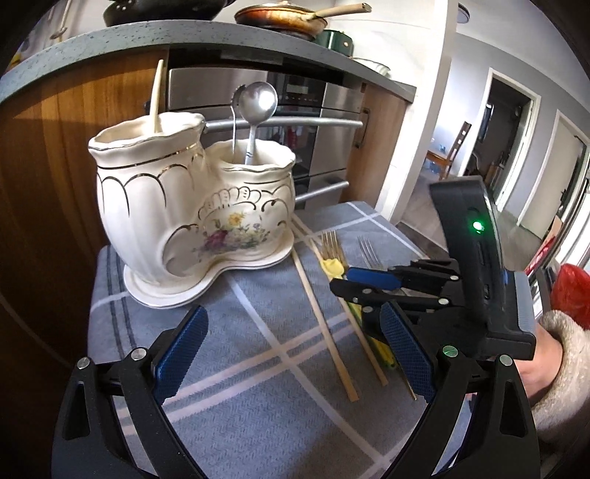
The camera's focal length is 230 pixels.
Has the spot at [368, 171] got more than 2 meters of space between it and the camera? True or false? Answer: False
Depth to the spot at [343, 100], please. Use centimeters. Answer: Roughly 56 centimeters
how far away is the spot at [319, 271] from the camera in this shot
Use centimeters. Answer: Roughly 25 centimeters
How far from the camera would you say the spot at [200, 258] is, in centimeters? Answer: Roughly 17 centimeters
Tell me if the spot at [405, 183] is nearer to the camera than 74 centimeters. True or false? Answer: False
